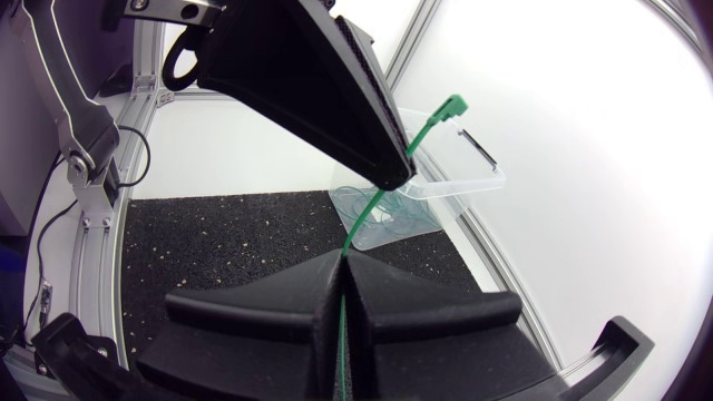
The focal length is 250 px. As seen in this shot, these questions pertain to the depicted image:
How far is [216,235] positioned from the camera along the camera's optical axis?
32.7 cm

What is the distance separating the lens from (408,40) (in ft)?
2.211

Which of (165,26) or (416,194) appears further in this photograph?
(165,26)

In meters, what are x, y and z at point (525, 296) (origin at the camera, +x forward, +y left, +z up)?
(0.424, -0.402, -0.244)

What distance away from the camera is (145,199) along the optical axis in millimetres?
309

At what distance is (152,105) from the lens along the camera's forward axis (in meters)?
0.429

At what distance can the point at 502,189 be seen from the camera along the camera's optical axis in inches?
20.12

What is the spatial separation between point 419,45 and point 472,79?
0.243 meters

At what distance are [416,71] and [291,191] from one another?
0.560m

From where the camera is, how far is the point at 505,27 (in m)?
0.435

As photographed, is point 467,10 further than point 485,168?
Yes

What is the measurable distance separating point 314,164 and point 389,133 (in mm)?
465

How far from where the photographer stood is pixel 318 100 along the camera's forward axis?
8.0cm

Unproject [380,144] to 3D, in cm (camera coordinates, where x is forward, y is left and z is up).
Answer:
(7.8, -1.1, 1.4)

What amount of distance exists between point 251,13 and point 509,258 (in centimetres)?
63.4

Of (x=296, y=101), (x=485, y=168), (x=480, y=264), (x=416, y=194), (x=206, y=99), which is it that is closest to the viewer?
(x=296, y=101)

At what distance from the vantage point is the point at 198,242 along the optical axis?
1.010ft
